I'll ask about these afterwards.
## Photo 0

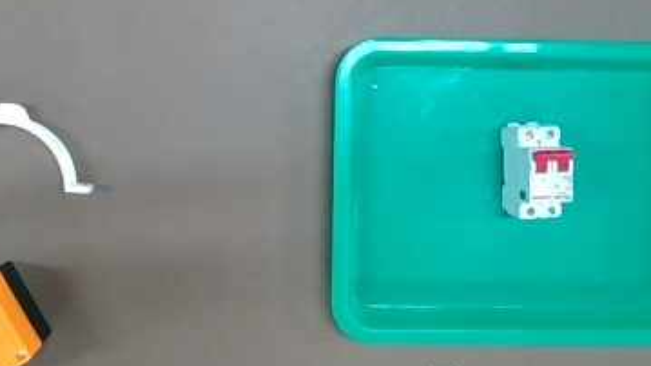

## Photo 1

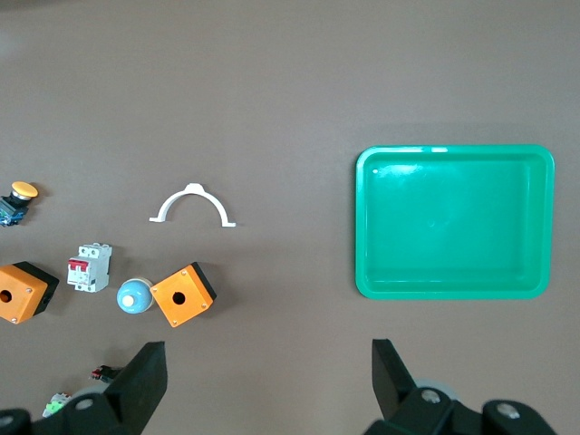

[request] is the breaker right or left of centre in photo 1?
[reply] Left
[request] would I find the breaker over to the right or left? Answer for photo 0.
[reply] Right
